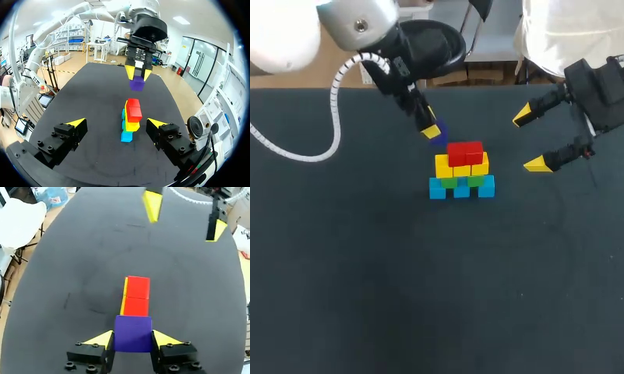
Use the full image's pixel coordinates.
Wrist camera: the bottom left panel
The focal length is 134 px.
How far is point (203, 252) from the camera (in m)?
0.362
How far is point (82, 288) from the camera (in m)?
0.298
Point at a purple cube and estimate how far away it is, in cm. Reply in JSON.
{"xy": [133, 332], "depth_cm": 10.5}
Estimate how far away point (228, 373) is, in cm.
21.8
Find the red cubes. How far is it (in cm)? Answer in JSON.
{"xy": [136, 296], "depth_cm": 17.7}
